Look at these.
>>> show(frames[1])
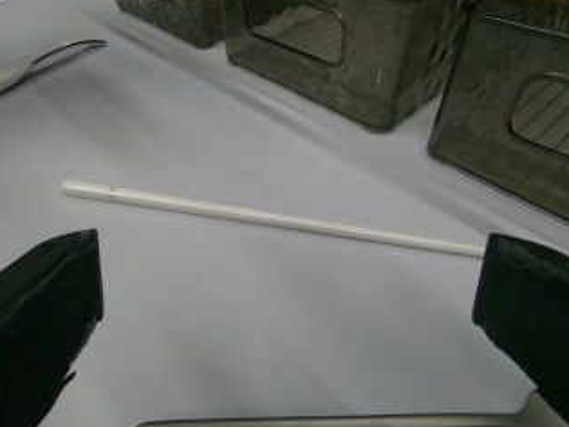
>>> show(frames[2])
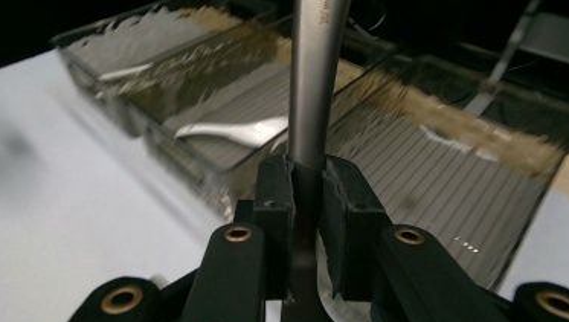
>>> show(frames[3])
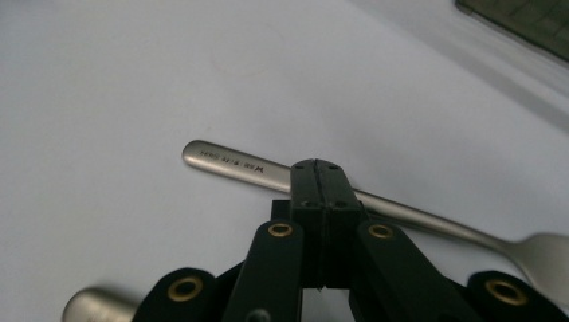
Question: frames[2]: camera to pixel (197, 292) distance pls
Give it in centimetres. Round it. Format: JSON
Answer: {"estimate_cm": 5}

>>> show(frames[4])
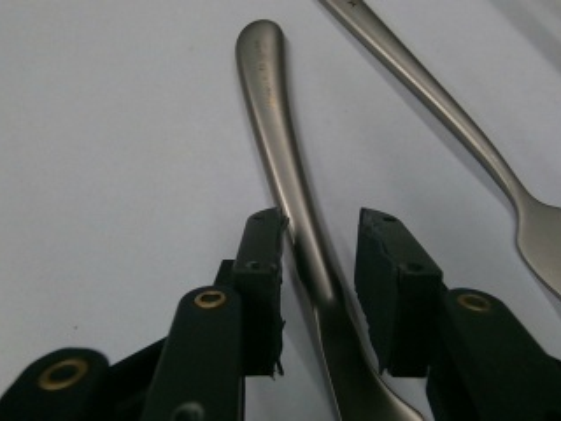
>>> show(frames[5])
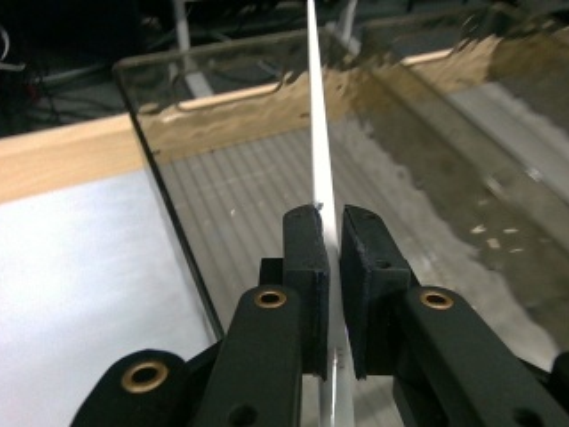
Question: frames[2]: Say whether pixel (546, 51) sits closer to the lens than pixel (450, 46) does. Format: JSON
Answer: {"estimate": true}

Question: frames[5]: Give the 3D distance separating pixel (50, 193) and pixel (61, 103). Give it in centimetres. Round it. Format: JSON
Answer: {"estimate_cm": 123}

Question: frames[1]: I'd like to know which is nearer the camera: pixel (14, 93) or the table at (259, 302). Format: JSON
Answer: {"estimate": "table at (259, 302)"}

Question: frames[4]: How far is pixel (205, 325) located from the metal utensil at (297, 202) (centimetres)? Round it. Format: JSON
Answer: {"estimate_cm": 6}

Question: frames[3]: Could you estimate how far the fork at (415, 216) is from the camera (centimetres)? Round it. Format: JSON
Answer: {"estimate_cm": 11}

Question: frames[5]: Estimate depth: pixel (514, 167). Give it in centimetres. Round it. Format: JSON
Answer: {"estimate_cm": 21}

